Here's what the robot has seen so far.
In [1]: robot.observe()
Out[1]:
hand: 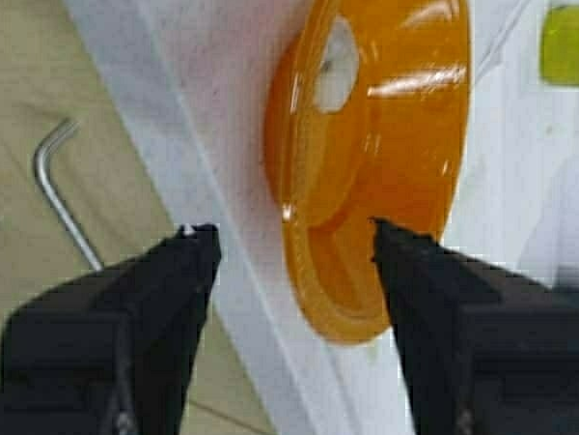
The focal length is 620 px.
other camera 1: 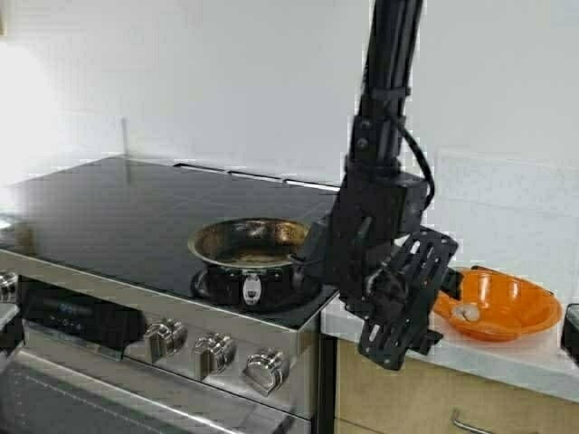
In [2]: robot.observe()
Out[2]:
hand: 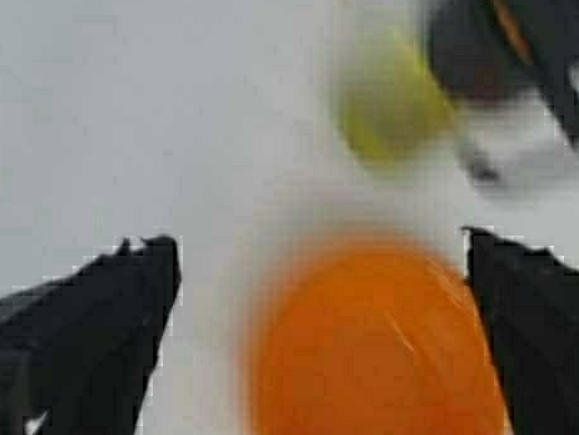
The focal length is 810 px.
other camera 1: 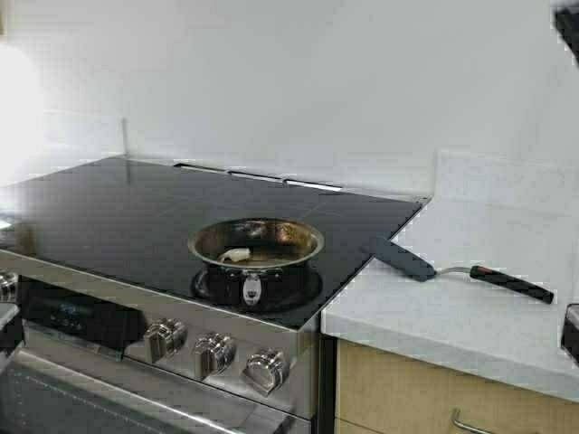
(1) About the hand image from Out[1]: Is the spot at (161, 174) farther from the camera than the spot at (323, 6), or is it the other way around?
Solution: the spot at (161, 174)
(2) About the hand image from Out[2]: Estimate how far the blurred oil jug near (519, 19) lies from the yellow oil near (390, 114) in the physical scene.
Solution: 11.6 cm
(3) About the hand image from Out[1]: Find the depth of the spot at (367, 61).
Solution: 30.6 cm
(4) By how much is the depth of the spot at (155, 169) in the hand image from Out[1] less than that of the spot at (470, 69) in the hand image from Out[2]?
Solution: 14.1 cm
